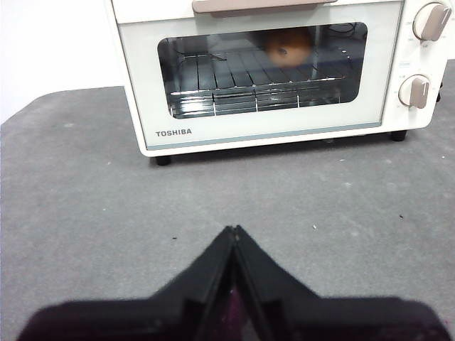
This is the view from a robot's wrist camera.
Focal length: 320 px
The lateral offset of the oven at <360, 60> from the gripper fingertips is 142 mm right.
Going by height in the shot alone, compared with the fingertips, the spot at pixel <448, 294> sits lower.
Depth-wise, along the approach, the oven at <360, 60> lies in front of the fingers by 279 mm.
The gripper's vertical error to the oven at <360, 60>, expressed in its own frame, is 60 mm up.
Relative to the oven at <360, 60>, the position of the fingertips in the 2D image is lower.
